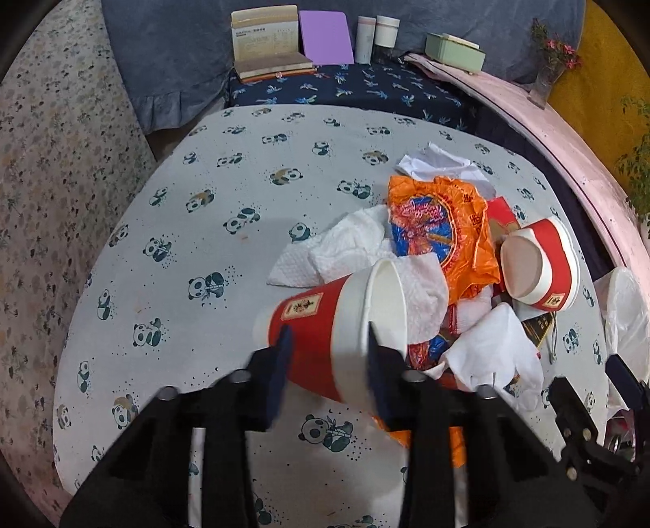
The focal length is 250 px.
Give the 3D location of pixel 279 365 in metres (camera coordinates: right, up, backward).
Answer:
(-0.018, -0.038, -0.087)

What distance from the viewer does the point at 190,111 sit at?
596 mm

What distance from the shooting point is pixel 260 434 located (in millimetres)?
140

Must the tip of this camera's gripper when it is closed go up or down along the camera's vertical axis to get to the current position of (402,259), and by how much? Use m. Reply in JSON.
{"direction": "up", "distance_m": 0.038}

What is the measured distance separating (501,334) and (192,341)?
230 millimetres

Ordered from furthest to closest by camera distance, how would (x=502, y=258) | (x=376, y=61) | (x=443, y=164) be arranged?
(x=376, y=61) > (x=443, y=164) > (x=502, y=258)

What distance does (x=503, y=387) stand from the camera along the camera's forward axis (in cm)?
12.9

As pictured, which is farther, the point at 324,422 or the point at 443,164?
the point at 443,164

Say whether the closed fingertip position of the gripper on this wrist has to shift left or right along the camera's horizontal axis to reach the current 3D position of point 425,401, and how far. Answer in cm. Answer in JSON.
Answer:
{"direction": "right", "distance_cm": 3.0}

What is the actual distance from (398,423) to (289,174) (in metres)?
0.264

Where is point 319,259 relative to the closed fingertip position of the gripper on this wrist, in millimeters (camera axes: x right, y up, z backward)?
(-5, 38, -54)

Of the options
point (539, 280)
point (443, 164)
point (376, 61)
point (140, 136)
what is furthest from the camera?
point (376, 61)

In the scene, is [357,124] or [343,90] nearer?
[357,124]

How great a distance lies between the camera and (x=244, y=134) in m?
0.325

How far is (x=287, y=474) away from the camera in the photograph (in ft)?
0.410

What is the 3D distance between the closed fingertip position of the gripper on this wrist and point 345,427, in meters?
0.081

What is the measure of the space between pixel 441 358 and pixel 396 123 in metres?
0.360

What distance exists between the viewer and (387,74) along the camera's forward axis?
1.993 feet

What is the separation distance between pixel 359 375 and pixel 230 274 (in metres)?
0.145

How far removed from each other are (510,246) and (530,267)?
0.026m

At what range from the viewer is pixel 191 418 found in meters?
0.061

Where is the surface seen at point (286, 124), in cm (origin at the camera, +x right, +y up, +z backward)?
(-6.0, 21.3, -33.8)

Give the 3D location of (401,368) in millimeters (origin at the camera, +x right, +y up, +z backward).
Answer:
(28, -39, -85)

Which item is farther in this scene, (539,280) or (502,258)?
(502,258)

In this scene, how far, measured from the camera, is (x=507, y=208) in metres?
0.197

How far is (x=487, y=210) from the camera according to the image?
0.651 feet

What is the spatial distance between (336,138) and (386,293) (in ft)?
0.848
